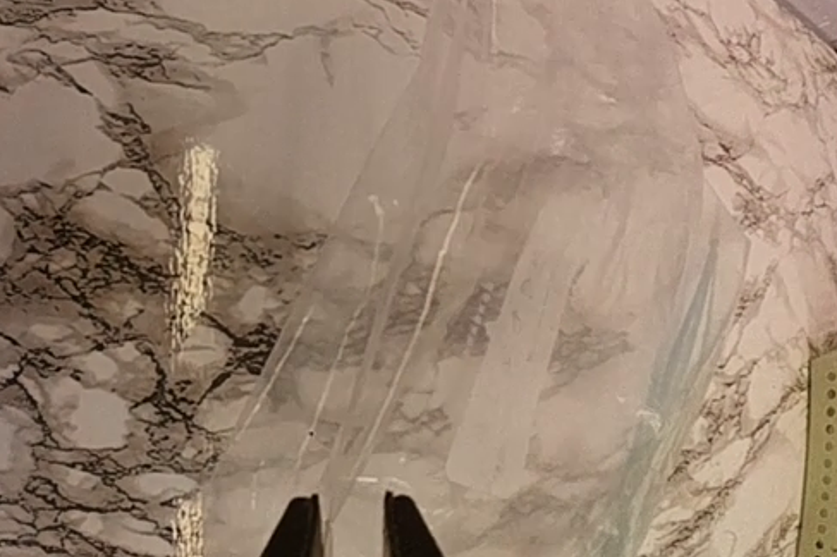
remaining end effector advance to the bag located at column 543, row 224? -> Around 6.9 in
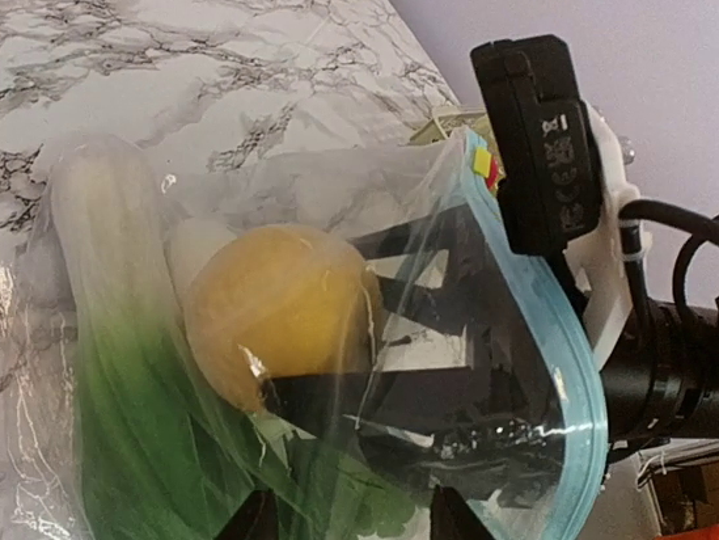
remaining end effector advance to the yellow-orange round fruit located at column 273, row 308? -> Around 2.3 in
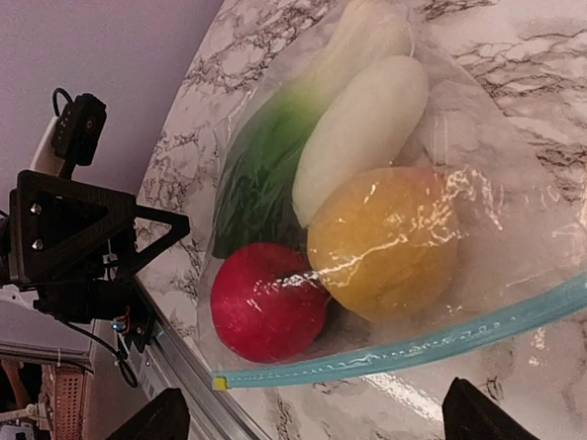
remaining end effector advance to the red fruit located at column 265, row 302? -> Around 3.5 in
